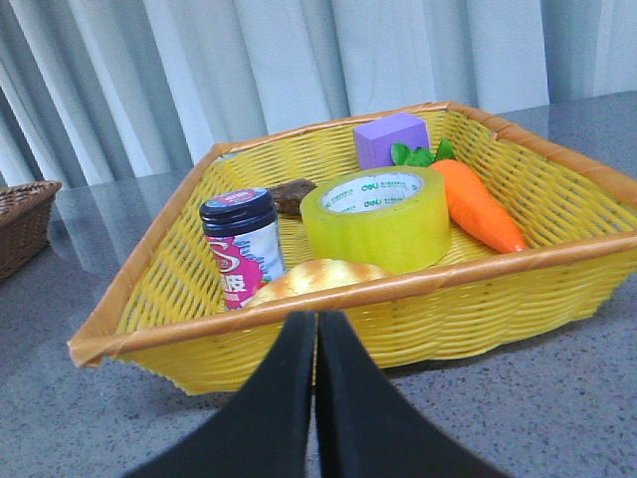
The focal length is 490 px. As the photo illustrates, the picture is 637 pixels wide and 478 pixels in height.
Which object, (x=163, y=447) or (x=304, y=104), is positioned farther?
(x=304, y=104)

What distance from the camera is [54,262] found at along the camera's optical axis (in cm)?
51.0

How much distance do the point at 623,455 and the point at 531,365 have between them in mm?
58

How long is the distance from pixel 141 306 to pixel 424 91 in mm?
527

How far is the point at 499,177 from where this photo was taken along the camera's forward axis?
39.6 centimetres

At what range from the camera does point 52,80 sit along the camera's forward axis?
69.3 centimetres

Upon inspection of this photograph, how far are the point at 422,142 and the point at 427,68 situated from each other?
0.224 m

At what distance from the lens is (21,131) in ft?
2.378

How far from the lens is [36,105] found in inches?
28.44

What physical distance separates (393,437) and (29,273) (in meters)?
0.533

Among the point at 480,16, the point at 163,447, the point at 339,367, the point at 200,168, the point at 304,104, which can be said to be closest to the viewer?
the point at 339,367

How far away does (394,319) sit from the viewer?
229 mm

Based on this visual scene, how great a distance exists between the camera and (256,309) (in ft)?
0.696

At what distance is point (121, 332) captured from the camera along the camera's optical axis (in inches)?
9.42

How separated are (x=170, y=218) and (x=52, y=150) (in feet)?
1.665

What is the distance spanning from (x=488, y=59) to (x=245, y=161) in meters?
0.360

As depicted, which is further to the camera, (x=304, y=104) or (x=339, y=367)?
(x=304, y=104)

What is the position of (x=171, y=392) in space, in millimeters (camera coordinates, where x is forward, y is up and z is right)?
(291, -97, -89)

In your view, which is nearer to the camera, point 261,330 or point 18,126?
point 261,330

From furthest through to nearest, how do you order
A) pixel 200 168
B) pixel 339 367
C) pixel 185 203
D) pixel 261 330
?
pixel 200 168 > pixel 185 203 > pixel 261 330 > pixel 339 367

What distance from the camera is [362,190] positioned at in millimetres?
408

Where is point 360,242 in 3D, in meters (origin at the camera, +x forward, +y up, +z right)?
(0.334, -0.009, 0.026)

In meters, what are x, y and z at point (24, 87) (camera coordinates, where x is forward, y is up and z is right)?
(0.706, 0.203, -0.428)
